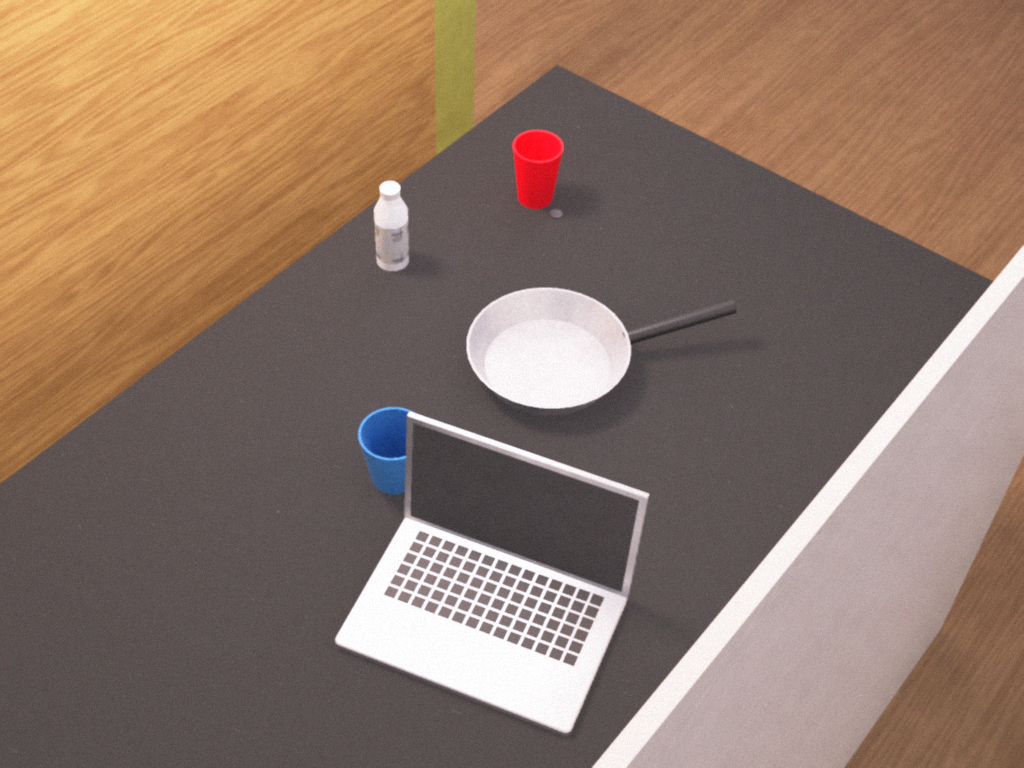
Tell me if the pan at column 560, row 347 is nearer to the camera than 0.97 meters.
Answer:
No.
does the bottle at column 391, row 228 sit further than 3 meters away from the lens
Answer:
No.
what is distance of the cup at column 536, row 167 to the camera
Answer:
Looks like 2.29 meters.
